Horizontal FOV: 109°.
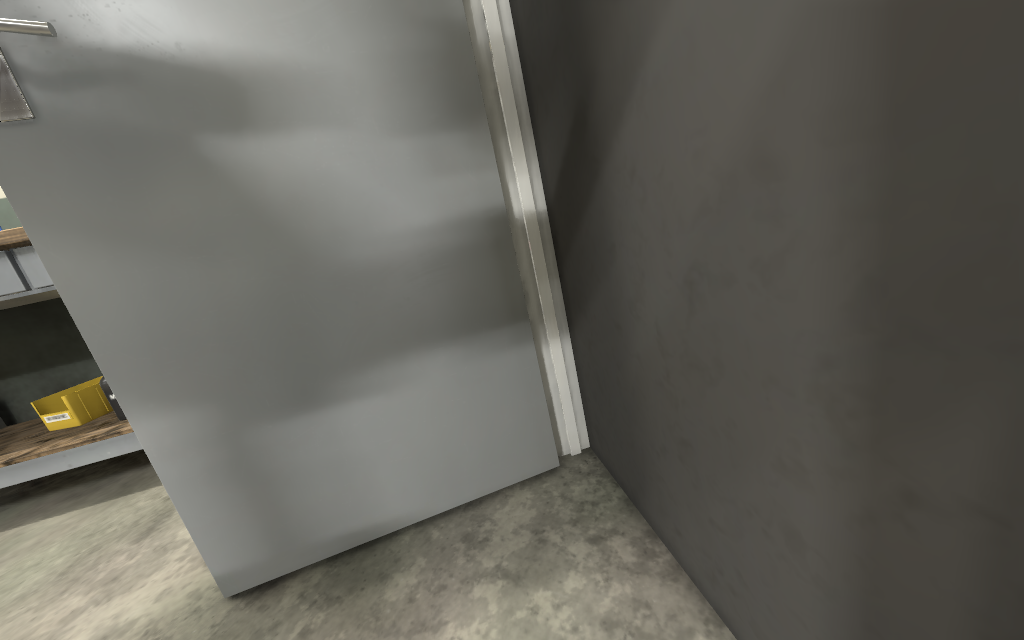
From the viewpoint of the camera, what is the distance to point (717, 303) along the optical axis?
391 mm

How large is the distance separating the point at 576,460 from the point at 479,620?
435 millimetres

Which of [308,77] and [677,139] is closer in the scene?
[677,139]

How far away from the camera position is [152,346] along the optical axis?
65.6 cm

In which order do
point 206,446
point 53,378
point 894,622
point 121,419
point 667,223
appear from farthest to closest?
point 53,378 → point 121,419 → point 206,446 → point 667,223 → point 894,622

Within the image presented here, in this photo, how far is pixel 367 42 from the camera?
66.0 cm

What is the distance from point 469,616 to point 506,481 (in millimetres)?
305

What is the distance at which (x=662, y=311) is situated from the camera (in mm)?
496

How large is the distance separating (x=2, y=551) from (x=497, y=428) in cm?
162.0

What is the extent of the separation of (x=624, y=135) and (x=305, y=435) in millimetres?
795

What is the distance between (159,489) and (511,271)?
1.503 m

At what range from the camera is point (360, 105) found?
0.676 meters

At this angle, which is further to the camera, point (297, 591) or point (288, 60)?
point (297, 591)

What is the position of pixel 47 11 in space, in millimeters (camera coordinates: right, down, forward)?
(-682, -453, 542)

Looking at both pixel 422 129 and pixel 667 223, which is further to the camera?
pixel 422 129

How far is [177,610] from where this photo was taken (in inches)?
30.86

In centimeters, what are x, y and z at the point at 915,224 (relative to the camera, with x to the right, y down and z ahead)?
(23.6, -5.6, 21.5)

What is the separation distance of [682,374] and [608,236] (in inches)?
9.48

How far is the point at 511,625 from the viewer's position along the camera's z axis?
2.006ft

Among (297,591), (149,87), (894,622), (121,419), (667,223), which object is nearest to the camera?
(894,622)

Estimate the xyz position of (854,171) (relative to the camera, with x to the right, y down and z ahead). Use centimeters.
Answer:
(22.1, -9.6, 23.8)

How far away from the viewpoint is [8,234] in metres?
1.011

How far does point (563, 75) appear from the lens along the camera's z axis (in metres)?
0.598
